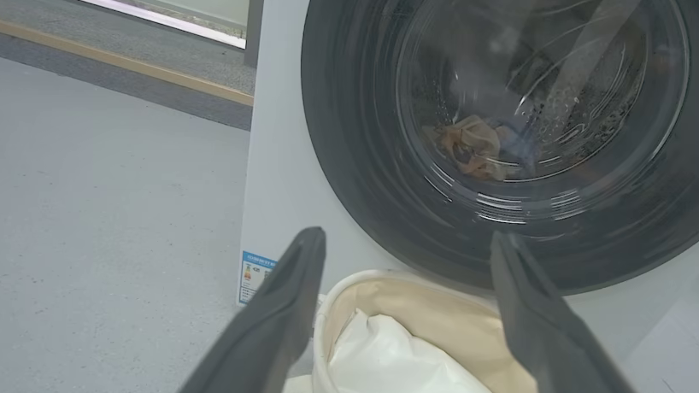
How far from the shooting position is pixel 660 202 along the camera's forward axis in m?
0.421

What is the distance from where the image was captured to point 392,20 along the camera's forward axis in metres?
0.439

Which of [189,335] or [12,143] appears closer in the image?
[189,335]

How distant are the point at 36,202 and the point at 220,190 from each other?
1.141ft

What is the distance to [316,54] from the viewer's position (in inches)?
17.48

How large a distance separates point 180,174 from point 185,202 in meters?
0.117

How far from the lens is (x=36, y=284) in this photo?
0.766m

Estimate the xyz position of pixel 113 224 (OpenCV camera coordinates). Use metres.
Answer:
(-0.468, 0.056, 0.920)

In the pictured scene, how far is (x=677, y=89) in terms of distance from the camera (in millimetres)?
398

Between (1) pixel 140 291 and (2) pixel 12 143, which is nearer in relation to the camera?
(1) pixel 140 291

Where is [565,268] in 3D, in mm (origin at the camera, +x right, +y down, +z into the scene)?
(263, 90, 483)

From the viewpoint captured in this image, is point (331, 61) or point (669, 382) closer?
point (331, 61)

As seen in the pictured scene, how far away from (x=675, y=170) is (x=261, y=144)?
486mm

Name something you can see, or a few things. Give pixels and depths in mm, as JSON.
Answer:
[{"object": "clothes", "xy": [473, 145], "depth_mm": 595}]

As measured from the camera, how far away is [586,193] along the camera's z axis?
1.610 ft

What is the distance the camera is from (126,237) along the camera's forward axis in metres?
0.891

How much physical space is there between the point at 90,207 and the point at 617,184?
0.984 m

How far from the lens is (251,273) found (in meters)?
0.683
